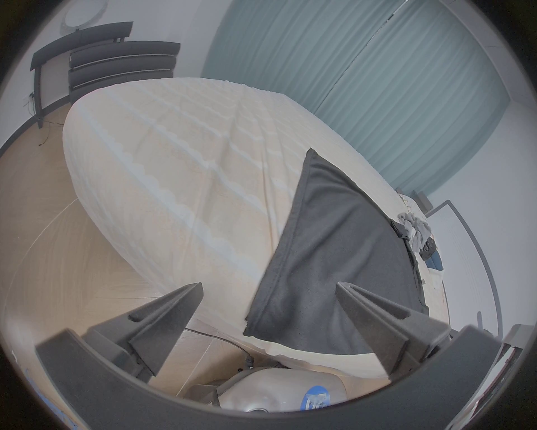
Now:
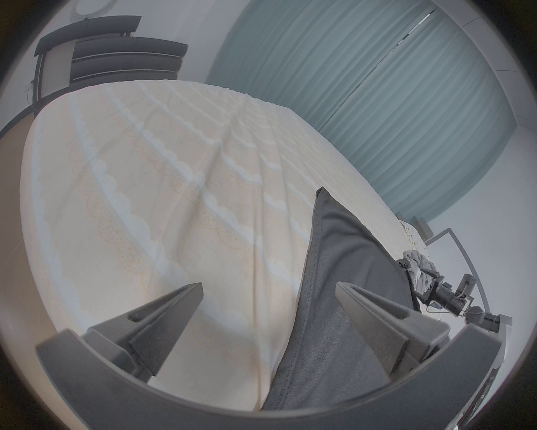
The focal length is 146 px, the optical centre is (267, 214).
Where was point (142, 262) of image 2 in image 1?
[200, 168]
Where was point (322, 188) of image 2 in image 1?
[310, 148]
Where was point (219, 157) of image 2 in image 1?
[234, 127]
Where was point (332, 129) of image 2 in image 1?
[326, 111]
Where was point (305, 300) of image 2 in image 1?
[298, 203]
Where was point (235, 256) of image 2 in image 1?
[251, 172]
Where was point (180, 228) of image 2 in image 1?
[220, 156]
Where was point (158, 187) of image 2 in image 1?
[202, 139]
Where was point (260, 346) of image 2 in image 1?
[270, 218]
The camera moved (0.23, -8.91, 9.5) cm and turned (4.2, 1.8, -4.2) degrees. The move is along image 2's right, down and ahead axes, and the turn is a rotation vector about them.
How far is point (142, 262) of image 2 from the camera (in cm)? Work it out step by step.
Same point in image 1: (200, 168)
Lens distortion: too large to triangulate
Depth by eye ≈ 8.3 cm
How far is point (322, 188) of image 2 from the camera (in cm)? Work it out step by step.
Same point in image 1: (310, 148)
Lens distortion: too large to triangulate
Depth by eye ≈ 29.8 cm
